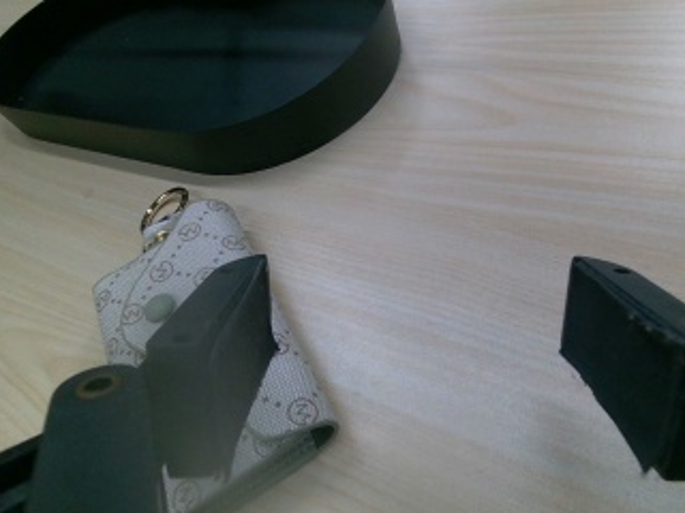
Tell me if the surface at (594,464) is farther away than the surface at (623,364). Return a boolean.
True

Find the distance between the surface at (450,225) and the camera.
17.7 cm.

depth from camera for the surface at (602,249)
15.2 cm.

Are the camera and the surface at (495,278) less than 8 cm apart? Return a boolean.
False

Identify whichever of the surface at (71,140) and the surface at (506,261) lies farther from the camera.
The surface at (71,140).

